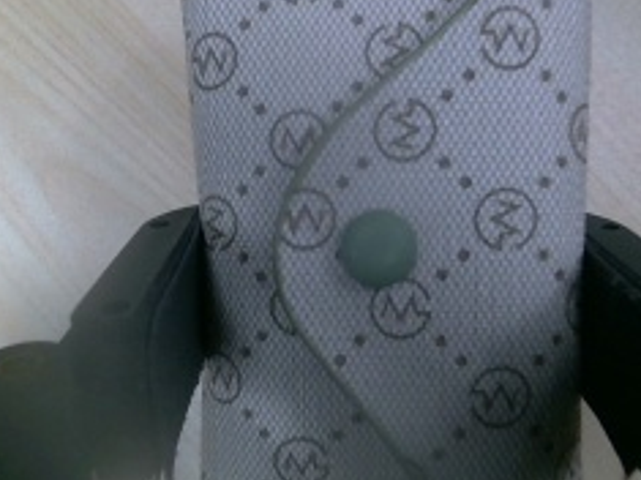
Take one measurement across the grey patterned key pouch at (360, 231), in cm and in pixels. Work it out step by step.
True size: about 5.2 cm
Edge pixels: (206, 234), (583, 228)
Size in pixels = sqrt((583 - 206)^2 + (234 - 228)^2) = 377 px
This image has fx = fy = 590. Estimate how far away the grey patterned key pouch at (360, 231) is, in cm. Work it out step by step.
Distance from the camera = focal length * true size / size in pixels = 590 * 5.2 / 377 = 8.1 cm
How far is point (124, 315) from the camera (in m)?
0.068
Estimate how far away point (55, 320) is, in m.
0.130
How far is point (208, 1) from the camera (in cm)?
8.1
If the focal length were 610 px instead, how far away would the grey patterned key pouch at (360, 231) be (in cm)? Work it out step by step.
Distance from the camera = focal length * true size / size in pixels = 610 * 5.2 / 377 = 8.4 cm
